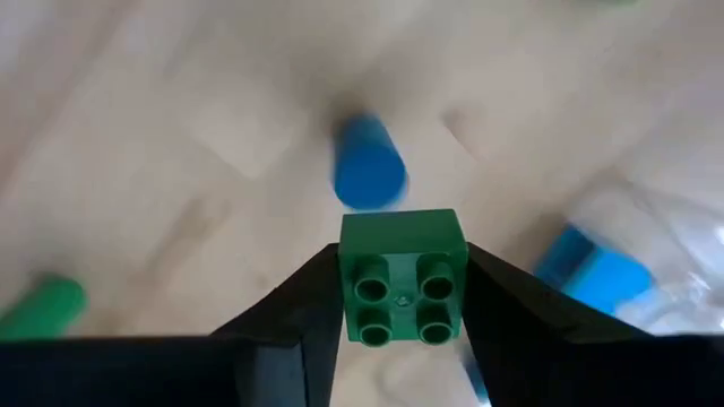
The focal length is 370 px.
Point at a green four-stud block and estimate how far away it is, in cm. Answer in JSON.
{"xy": [404, 278], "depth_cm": 9.5}
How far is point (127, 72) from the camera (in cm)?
17.5
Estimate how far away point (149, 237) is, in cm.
21.2
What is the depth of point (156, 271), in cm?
22.1
